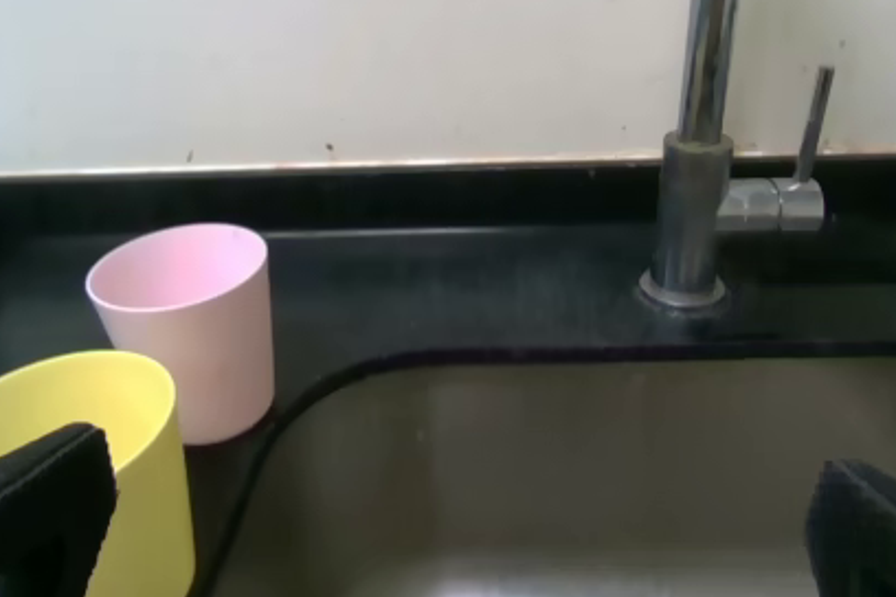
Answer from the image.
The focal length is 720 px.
**sideways move needed to align with the yellow cup at [104, 387]?**
131 millimeters to the left

**What is the lateral distance, with direction, from the gripper tips to the pink cup at [178, 286]?**
139 millimeters to the left

**Tell the distance of the fingers tips to the faucet at [710, 203].**
Approx. 321 millimeters

**Still short of the pink cup at [178, 286] after the jaws advance 300 millimeters straight ahead?**
No

**The yellow cup at [104, 387] — how far ahead of the fingertips along the approach axis?**
Approx. 129 millimeters

